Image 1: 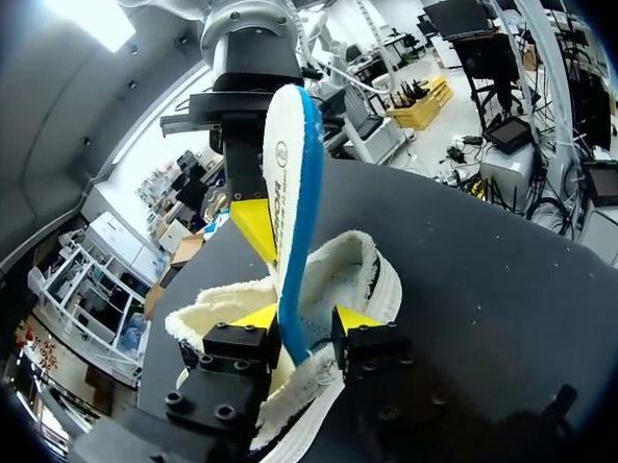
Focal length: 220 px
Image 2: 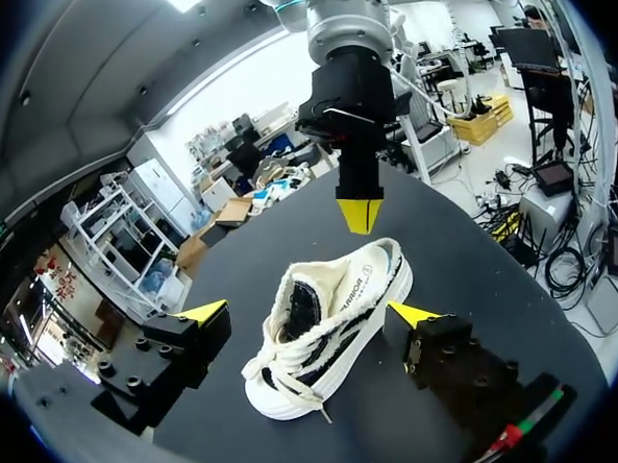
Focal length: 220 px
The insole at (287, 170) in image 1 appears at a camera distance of 8.2 cm.
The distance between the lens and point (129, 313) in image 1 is 231.2 cm.
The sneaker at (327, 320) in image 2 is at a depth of 17.4 cm.
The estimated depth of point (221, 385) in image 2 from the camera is 26.9 cm.
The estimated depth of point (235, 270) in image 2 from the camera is 52.9 cm.
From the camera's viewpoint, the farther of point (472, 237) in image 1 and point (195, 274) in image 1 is point (195, 274) in image 1.
